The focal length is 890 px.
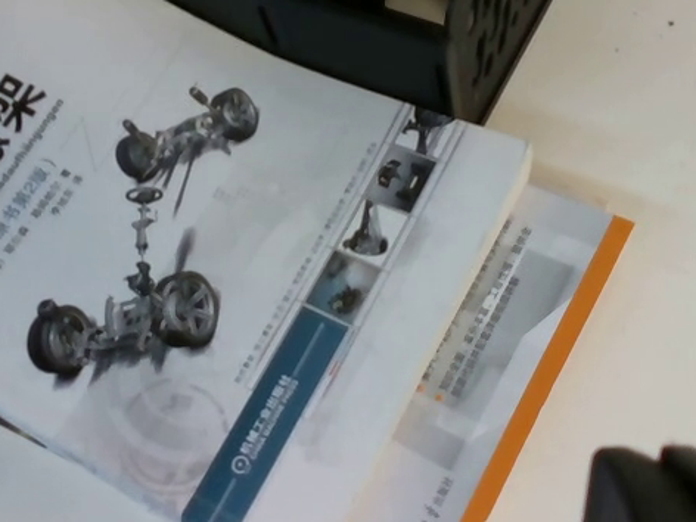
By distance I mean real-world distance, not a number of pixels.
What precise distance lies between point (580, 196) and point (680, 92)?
0.218 ft

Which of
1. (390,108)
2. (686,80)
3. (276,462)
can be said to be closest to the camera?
(276,462)

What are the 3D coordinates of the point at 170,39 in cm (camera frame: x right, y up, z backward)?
(-7.7, 9.6, -38.6)

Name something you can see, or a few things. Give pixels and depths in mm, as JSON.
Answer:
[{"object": "orange-edged book", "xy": [521, 344], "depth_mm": 346}, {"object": "white cover", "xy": [183, 270], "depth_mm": 350}]

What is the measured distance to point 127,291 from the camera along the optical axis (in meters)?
0.350

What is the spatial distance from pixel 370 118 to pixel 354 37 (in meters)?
0.032

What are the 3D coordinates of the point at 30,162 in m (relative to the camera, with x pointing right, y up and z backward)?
(-0.134, 0.041, -0.372)

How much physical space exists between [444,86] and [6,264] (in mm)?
191

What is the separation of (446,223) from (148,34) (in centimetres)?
15.6

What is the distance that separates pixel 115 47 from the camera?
15.09 inches

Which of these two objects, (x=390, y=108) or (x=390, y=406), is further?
(x=390, y=108)

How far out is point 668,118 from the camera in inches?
16.01

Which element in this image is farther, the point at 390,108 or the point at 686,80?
the point at 686,80

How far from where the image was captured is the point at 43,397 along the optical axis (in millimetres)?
343

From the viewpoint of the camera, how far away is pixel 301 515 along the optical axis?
314 millimetres

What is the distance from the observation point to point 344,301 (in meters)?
0.335

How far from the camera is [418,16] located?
0.453 metres

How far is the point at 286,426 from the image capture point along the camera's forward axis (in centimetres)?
32.2
